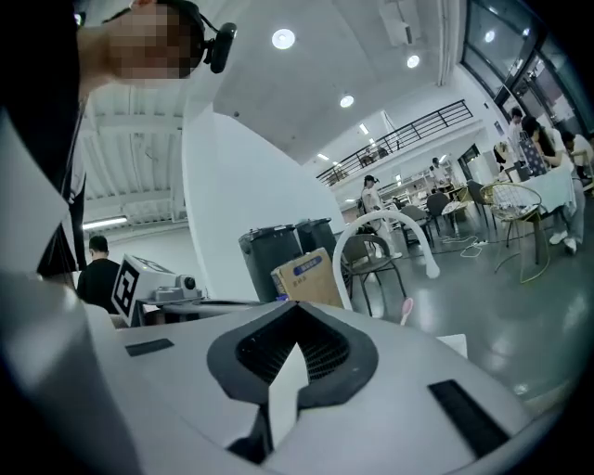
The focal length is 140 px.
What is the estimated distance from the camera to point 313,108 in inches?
177.68

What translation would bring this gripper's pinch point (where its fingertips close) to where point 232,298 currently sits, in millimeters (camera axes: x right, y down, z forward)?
(-375, 320, 611)

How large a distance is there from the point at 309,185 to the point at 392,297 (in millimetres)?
2959

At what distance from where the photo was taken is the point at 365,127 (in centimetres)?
546.3

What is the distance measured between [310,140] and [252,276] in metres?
7.08

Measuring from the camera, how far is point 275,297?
1.11m

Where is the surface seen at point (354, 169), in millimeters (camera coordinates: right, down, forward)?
(2579, -3014, 6037)

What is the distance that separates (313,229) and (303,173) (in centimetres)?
224.8

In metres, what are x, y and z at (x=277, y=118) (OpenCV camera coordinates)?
(-0.870, -4.699, 4.759)

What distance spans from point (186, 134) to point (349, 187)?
6.41 meters

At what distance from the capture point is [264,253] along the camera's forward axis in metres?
1.19

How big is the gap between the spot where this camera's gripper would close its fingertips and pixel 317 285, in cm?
118.3

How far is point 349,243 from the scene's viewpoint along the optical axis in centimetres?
147.9

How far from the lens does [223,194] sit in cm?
85.4

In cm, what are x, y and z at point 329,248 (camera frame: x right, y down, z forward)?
(42.7, 20.9, 192.3)

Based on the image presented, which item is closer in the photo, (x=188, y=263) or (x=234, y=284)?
(x=234, y=284)

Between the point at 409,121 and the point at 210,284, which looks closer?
the point at 210,284

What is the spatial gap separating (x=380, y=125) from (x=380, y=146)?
1398 millimetres

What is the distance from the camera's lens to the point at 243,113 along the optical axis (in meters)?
4.05

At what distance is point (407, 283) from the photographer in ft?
4.22

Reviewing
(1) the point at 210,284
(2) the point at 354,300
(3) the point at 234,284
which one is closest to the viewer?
(1) the point at 210,284

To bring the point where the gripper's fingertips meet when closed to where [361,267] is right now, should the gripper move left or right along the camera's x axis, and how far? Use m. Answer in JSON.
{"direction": "right", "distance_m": 0.603}

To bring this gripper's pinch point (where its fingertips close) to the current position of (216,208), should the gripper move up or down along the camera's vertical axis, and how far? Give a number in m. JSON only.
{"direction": "up", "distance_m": 0.209}

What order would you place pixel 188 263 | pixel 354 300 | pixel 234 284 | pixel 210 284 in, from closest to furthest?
1. pixel 210 284
2. pixel 234 284
3. pixel 354 300
4. pixel 188 263

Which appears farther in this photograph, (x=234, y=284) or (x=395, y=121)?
(x=395, y=121)

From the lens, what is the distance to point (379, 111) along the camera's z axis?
14.831 ft

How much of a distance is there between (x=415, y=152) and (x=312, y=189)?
441.8 cm
